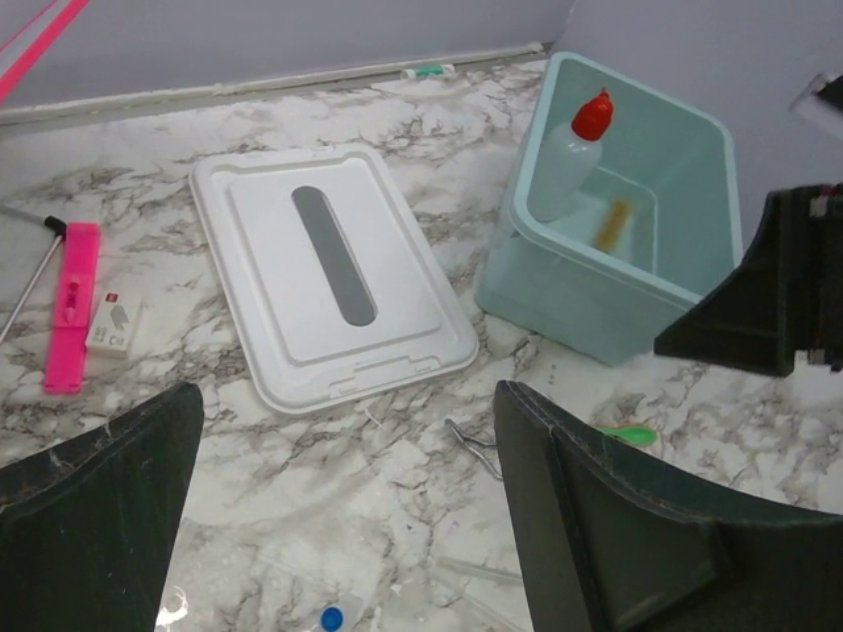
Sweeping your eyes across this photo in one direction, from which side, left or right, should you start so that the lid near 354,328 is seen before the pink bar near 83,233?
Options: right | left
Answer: right
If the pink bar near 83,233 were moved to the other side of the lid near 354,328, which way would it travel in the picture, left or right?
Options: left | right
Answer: right
